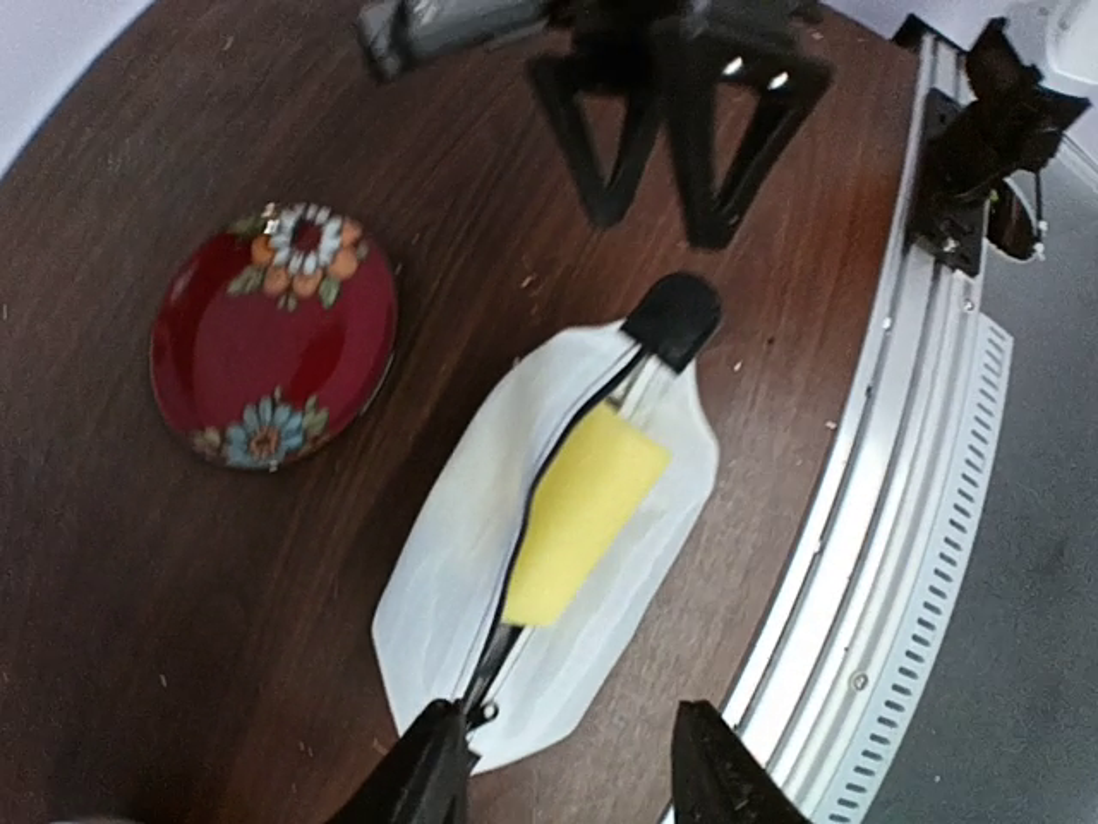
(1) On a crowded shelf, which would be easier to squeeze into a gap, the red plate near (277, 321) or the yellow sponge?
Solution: the yellow sponge
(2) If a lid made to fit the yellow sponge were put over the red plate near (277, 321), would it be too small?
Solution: yes
